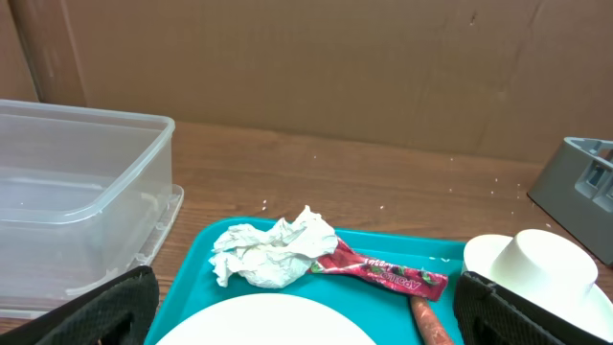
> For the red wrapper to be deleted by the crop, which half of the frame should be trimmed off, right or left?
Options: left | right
right
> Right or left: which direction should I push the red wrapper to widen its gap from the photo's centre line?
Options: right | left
right
